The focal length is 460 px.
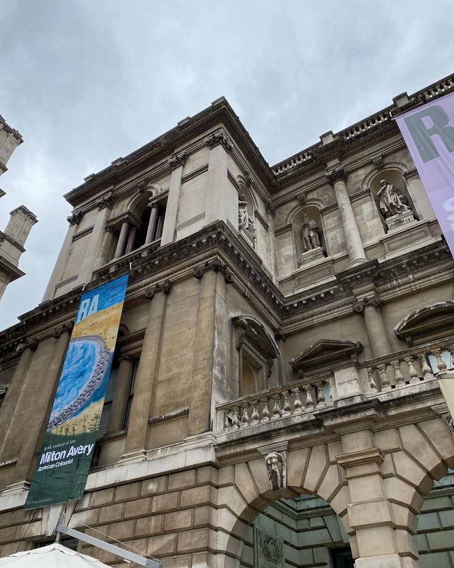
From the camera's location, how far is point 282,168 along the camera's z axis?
23.8 meters

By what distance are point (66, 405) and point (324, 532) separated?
843 centimetres

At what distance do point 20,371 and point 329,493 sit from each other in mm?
12672

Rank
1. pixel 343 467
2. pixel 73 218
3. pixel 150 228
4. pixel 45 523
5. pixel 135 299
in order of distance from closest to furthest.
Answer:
pixel 343 467, pixel 45 523, pixel 135 299, pixel 150 228, pixel 73 218

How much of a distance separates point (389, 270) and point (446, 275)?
187 cm

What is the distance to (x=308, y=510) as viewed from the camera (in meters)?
14.2

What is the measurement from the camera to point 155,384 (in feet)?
42.8

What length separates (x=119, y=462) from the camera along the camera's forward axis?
11820 mm

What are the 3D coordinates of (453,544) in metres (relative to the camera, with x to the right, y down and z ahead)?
(5.89, 6.77, 12.10)

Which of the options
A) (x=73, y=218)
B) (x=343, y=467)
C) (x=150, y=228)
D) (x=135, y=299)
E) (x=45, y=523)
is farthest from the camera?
(x=73, y=218)

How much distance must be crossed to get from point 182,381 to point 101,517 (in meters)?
3.75

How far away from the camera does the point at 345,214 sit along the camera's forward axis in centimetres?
1927

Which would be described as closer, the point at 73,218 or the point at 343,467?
the point at 343,467

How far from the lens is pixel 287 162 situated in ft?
77.9

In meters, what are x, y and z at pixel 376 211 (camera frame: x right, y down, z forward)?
(6.15, -2.98, 19.11)

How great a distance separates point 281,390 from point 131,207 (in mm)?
13350

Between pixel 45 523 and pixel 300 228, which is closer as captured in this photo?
pixel 45 523

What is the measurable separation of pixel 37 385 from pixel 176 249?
6809mm

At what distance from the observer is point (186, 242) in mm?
15750

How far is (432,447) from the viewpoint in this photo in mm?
9039

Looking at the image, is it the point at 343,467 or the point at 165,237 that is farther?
the point at 165,237

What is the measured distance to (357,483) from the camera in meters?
9.08

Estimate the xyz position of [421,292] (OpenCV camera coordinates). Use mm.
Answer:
(6523, 300, 15570)
